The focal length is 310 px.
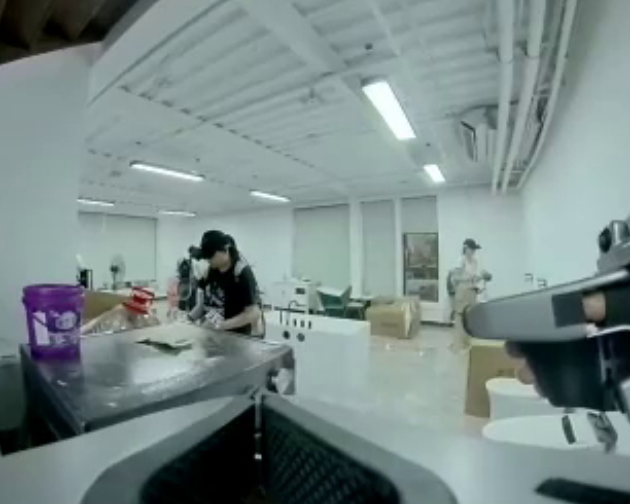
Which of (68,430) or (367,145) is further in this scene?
(367,145)

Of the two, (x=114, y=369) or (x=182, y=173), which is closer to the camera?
(x=114, y=369)

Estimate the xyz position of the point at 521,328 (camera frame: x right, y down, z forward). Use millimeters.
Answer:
(116, 42, 162)

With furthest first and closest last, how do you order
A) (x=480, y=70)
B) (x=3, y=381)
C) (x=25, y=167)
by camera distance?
(x=480, y=70)
(x=25, y=167)
(x=3, y=381)

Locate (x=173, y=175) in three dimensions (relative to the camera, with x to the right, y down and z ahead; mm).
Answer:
(-1976, -1101, 4046)

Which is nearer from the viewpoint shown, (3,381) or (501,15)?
(3,381)

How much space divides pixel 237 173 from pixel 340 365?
3383 mm

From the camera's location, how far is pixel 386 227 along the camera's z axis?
5.186m

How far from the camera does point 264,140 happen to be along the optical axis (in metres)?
3.834

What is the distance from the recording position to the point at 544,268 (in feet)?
11.423

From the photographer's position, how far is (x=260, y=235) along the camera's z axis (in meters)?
5.339

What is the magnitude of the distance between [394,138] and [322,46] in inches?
70.89

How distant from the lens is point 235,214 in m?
5.482

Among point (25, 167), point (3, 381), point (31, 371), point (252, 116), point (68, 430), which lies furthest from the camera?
point (252, 116)

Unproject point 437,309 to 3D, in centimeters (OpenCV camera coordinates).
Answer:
(199.1, 92.1, 498.0)

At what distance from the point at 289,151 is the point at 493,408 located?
3762 millimetres

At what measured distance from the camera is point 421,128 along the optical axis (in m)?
3.612

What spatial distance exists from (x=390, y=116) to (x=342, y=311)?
3374 millimetres

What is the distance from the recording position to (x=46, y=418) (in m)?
0.465

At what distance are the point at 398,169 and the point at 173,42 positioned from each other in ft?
13.647

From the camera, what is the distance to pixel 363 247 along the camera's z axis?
5252 mm

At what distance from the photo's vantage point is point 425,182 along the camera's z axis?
16.746 feet

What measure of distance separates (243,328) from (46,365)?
1400 mm
